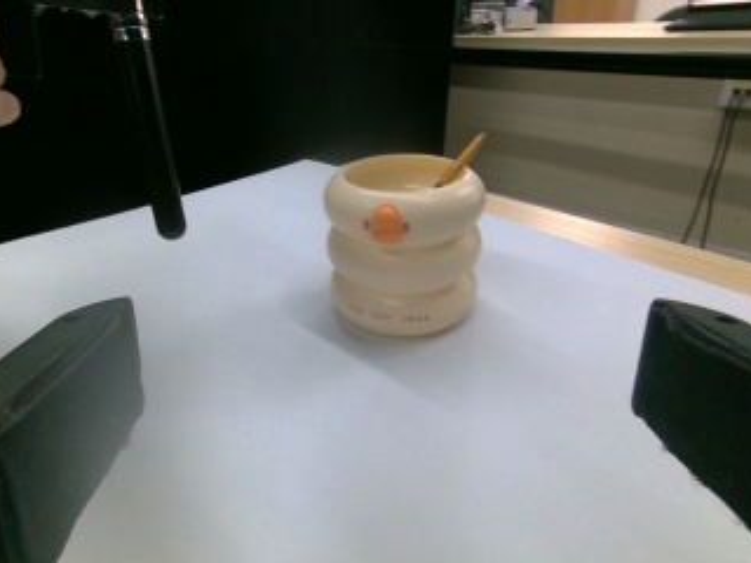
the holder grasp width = 0.10 m.
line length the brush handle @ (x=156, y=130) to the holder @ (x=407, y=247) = 0.16 m.
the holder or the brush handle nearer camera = The brush handle.
